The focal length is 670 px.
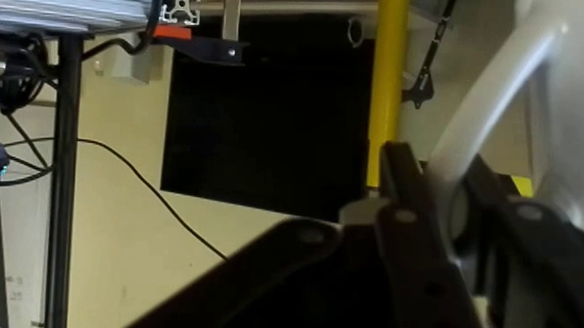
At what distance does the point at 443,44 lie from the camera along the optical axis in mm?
1583

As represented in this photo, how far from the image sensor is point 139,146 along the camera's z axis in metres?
2.114

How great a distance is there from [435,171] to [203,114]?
1.834 metres

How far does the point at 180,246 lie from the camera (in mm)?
2072

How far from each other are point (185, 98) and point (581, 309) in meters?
1.943

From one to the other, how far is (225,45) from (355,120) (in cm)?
102.4

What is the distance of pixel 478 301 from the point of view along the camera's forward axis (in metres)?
0.142

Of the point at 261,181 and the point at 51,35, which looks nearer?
the point at 51,35

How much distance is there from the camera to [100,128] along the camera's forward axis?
218.9cm

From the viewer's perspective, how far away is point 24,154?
0.924m

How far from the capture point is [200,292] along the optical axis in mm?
108

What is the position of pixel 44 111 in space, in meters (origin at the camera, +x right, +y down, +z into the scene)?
(-0.335, -0.072, 0.909)

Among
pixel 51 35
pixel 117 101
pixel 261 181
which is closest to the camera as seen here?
pixel 51 35

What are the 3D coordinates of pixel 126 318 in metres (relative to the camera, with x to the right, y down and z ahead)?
(-0.527, 0.489, 2.197)

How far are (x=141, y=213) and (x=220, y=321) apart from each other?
2.087 meters

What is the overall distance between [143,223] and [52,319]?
1.324 m

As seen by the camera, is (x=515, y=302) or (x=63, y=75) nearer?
(x=515, y=302)

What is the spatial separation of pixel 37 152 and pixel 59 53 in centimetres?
15.5

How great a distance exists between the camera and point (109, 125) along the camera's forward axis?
2171mm

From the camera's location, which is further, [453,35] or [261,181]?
[261,181]

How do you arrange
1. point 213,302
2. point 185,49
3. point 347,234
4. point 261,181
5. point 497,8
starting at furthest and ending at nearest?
point 261,181, point 497,8, point 185,49, point 347,234, point 213,302

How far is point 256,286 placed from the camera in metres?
0.108

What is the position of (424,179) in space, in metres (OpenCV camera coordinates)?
(0.030, 0.003, 0.149)
